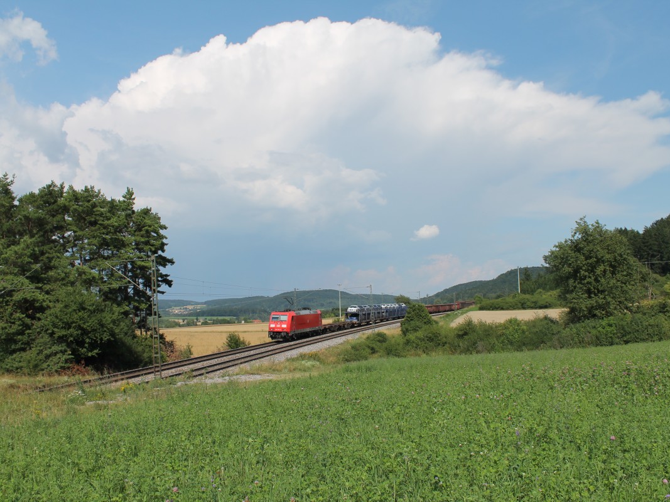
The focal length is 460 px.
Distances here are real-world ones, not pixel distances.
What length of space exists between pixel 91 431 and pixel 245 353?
91.7 feet

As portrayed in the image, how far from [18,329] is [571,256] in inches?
1691

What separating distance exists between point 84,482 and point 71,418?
6.56m

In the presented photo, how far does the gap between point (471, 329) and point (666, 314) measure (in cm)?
1516

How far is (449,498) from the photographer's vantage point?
191 inches

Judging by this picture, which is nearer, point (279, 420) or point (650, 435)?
point (650, 435)

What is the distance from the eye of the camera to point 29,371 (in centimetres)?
3068

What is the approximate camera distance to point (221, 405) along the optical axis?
11.5 m

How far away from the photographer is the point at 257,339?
2293 inches

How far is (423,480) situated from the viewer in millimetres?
5523

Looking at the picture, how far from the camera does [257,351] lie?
37.7m

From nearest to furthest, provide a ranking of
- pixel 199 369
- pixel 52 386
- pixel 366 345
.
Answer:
pixel 52 386, pixel 199 369, pixel 366 345

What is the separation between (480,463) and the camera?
5.65 m

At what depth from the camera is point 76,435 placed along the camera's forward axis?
30.4 feet

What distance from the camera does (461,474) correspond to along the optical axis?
544 cm

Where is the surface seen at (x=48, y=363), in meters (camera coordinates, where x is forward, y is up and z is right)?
(30.41, -7.38, -18.88)

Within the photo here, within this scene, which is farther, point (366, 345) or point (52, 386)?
point (366, 345)

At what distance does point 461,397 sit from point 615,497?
17.3ft

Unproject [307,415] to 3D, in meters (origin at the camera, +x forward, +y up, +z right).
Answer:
(9.62, -3.43, -0.56)

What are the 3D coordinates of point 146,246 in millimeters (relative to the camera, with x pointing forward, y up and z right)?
(43312, 372, -17662)

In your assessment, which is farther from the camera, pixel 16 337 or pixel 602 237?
pixel 602 237

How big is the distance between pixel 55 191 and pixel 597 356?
42758 mm

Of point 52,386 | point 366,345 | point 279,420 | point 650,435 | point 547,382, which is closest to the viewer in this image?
point 650,435
